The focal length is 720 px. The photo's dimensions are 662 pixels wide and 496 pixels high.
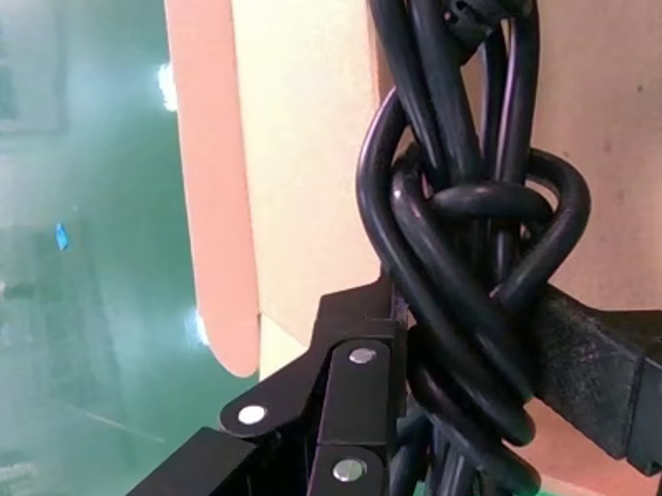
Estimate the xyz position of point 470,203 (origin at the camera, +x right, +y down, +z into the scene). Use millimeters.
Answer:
(27, -9, 137)

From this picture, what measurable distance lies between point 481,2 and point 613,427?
0.082 metres

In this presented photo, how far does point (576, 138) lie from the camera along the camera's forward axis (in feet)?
0.739

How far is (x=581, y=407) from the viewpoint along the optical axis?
13.3cm

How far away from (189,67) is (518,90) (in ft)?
1.022

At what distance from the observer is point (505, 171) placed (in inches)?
5.60

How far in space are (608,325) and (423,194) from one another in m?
0.043

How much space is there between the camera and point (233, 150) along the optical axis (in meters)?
0.410

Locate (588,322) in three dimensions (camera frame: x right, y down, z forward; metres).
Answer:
(0.048, 0.014, 0.130)

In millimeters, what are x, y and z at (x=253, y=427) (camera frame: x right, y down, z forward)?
(-12, 27, 111)

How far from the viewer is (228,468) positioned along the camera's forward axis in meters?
0.102

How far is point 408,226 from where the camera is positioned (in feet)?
0.450

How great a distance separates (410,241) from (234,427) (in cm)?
4.9

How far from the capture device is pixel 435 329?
137 millimetres

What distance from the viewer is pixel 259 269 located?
1.354 feet

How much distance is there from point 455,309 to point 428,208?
0.79 inches

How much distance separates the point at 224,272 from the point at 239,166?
0.066m

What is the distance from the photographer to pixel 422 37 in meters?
0.136
